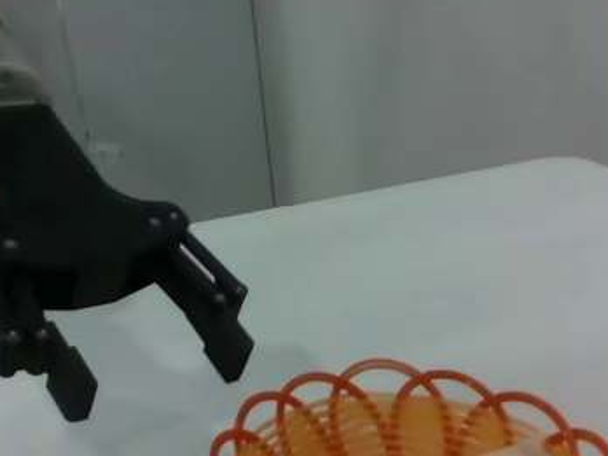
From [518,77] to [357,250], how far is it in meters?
0.573

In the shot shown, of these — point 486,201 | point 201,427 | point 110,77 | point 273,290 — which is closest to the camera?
point 201,427

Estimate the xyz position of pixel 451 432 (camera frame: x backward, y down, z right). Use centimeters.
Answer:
(-40.2, 7.7, 5.6)

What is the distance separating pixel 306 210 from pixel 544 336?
26.4cm

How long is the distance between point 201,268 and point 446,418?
10.9cm

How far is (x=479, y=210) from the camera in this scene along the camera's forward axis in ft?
2.494

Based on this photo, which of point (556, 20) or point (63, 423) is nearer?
point (63, 423)

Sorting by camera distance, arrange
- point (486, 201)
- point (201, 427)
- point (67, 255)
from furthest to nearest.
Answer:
point (486, 201)
point (201, 427)
point (67, 255)

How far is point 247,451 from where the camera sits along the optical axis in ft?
1.218

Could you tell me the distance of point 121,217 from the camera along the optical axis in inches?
14.93

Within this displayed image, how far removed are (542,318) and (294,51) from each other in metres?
1.391

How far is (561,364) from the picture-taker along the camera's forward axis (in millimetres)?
534

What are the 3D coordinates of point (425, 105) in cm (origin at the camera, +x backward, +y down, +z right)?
(-145.2, -16.3, 16.2)

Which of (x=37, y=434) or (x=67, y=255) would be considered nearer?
(x=67, y=255)

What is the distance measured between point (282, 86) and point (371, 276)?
1.420m

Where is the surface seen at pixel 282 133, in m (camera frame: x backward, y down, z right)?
(-2.085, -0.184, -0.043)

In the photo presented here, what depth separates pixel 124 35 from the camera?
81.58 inches

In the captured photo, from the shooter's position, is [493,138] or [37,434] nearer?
[37,434]

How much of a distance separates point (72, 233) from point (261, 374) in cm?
19.9

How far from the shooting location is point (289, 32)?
1.929 m

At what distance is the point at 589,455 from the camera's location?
1.471 feet

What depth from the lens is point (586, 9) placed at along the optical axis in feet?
3.491

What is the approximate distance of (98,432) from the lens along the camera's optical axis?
0.491 meters
